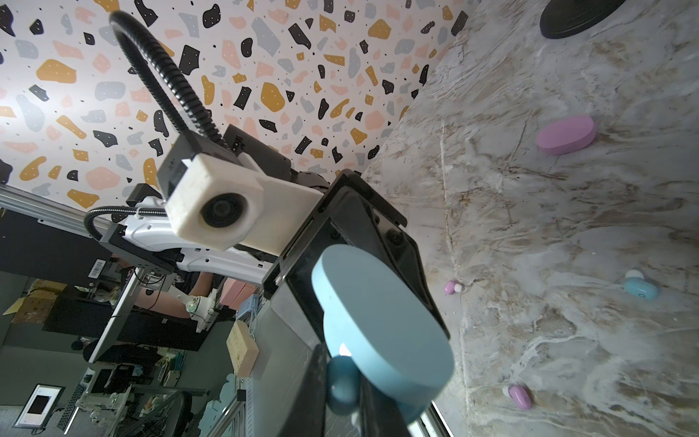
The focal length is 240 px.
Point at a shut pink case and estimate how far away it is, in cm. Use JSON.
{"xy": [565, 134], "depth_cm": 32.7}
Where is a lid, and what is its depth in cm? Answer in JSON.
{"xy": [378, 322], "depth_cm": 7.3}
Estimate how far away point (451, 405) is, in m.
0.323
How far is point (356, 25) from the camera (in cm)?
61.4
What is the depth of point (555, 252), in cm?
30.5
